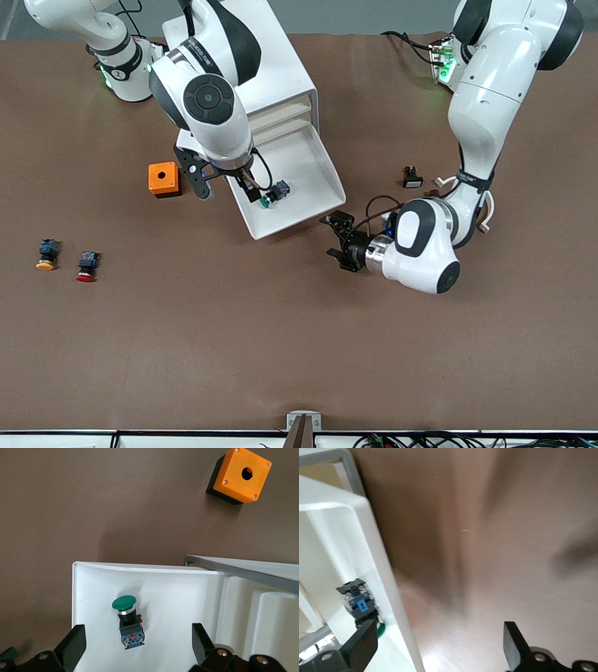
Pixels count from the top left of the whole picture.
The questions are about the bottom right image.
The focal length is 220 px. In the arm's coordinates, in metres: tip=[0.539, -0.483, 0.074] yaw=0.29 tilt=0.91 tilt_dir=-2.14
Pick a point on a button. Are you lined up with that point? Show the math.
Button: pixel (359, 602)
Where the gripper would land if lowered straight down: (499, 580)
Offset right in the picture: about -0.131 m
Offset up in the picture: about -0.055 m
Picture right, in the arm's axes = (cos(yaw), sin(yaw)) = (cos(0.29), sin(0.29)) = (0.958, 0.286)
Picture up, in the arm's axes = (-sin(yaw), cos(yaw)) = (-0.286, 0.958)
Move = offset right * picture right + offset up * picture up = -0.131 * (0.958, 0.286) + (-0.055) * (-0.286, 0.958) = (-0.110, -0.090) m
Goal = tip + move = (0.539, -0.483) + (-0.110, -0.090) = (0.429, -0.573) m
Length of the move = sqrt((-0.110)^2 + (-0.090)^2) = 0.142 m
Lined up (within 0.02 m)? 0.142 >= 0.02, so no
